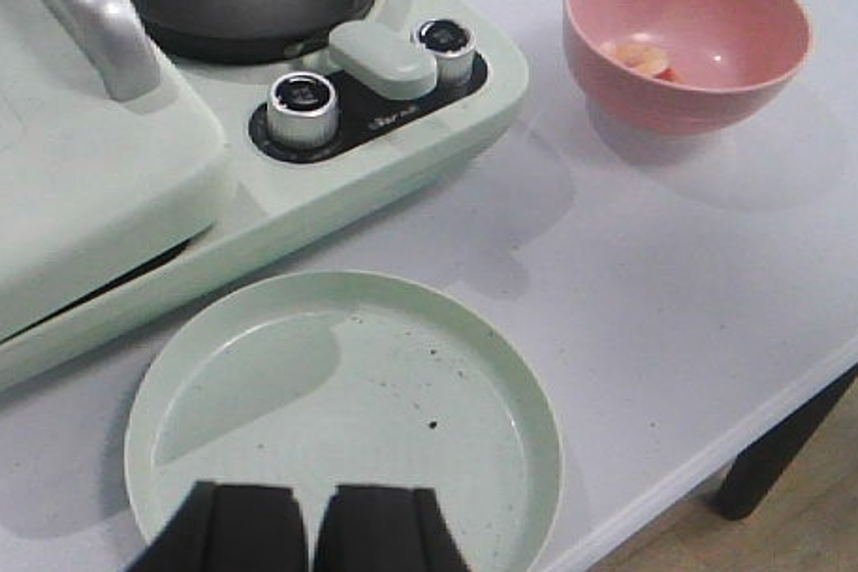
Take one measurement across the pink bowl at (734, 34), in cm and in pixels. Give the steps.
Actual span ≈ 13.3 cm
Opposite edges: (565, 39), (810, 39)
Span in the image = 810 − 565 = 245 px
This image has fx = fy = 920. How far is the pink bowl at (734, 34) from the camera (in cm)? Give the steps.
Distance from the camera = focal length × actual span / span in the image = 920 × 13.3 / 245 = 49.9 cm
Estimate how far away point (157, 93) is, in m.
0.384
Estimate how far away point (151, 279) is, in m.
0.391
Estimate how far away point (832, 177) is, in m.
0.525
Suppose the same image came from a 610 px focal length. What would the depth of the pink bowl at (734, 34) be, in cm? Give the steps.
Distance from the camera = focal length × actual span / span in the image = 610 × 13.3 / 245 = 33.1 cm
